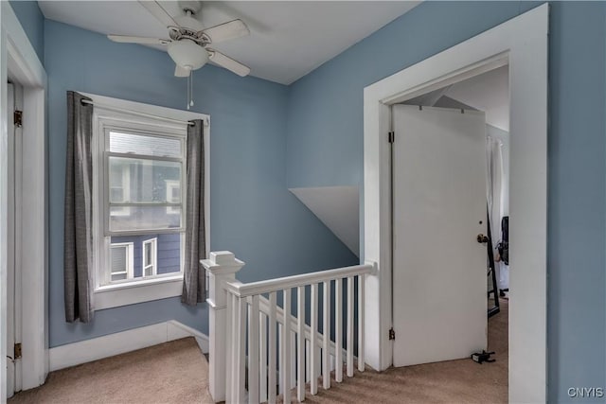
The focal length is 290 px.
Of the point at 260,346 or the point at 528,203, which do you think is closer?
the point at 528,203

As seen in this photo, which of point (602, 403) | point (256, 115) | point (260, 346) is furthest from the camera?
point (256, 115)

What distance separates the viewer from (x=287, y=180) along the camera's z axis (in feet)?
10.0

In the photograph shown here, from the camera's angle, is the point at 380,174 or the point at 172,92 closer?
the point at 380,174

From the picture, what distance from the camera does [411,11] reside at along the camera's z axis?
1.80 metres

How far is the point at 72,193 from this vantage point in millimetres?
1966

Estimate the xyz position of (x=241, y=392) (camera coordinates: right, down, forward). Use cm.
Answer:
(-33, 102, 156)

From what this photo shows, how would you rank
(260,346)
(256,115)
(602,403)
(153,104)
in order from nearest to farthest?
(602,403) < (260,346) < (153,104) < (256,115)

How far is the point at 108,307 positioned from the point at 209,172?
129 cm

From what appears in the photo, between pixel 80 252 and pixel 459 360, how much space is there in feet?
9.03

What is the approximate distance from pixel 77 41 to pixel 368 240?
2.48m

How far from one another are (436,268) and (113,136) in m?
2.60

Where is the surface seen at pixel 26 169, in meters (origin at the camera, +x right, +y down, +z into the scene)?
(-1.69, -0.20, 1.79)

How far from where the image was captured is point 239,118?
2754mm

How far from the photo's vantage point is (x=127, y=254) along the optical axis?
234cm

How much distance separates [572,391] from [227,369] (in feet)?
5.28

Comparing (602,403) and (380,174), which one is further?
(380,174)

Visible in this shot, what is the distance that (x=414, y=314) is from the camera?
2025 mm

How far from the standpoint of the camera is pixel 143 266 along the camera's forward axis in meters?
2.39

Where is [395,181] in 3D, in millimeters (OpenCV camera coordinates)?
(634, -143, 1995)

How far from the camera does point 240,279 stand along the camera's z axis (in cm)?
282

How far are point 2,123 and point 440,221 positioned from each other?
240 cm

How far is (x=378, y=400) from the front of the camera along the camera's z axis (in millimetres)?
1688
